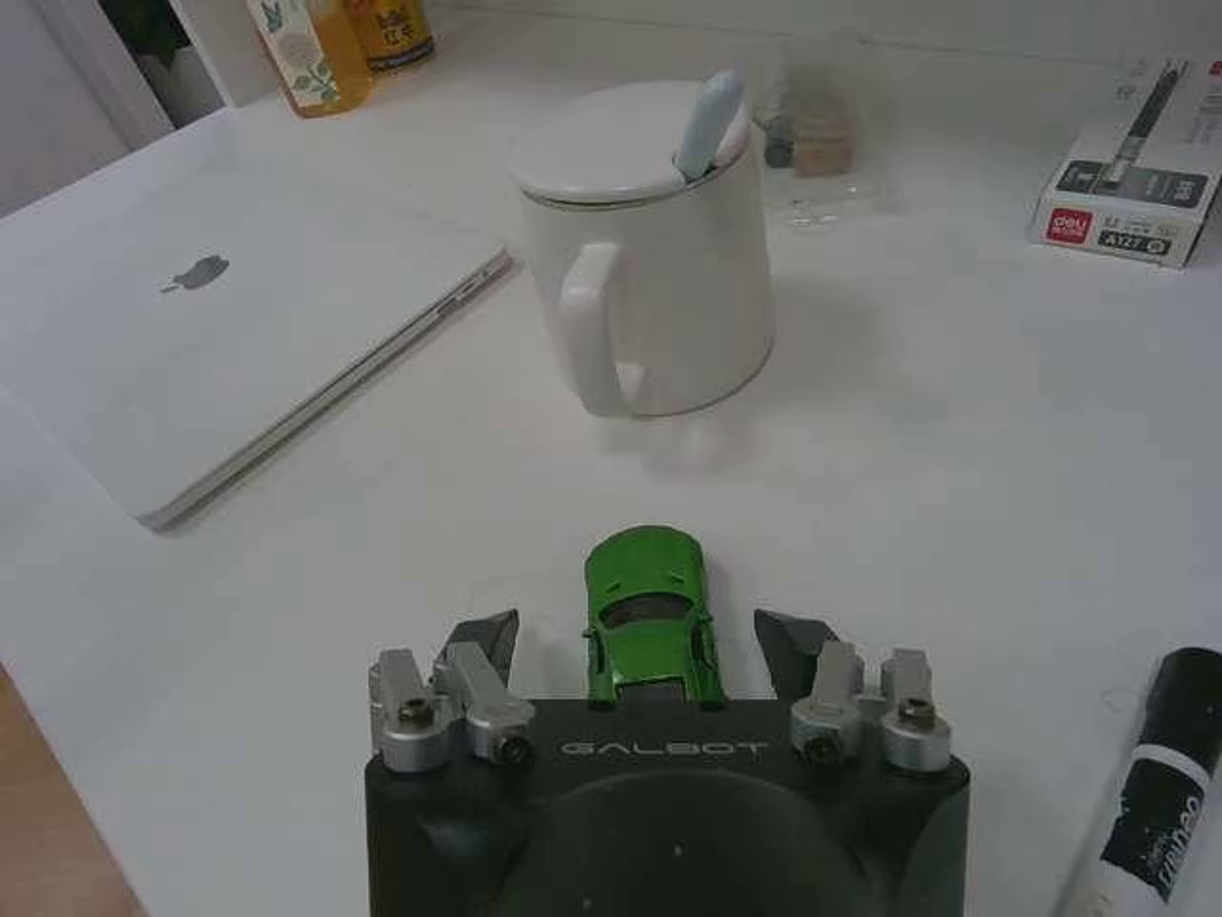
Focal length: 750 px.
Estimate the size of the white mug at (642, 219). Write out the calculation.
Actual size ≈ 11.9 cm
Endpoints: (622, 89), (674, 413)
Size in the image = √((674 − 622)² + (413 − 89)²) = 328 px
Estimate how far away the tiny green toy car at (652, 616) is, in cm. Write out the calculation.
Actual size ≈ 3.4 cm
Endpoints: (588, 619), (708, 615)
Size in the image = √((708 − 588)² + (619 − 615)²) = 120 px
Depth = focal length × actual size ÷ size in the image = 750 × 3.4 ÷ 120 = 21.2 cm
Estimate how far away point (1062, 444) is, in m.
0.248
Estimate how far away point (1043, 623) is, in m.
0.209
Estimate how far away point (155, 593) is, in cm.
27.7
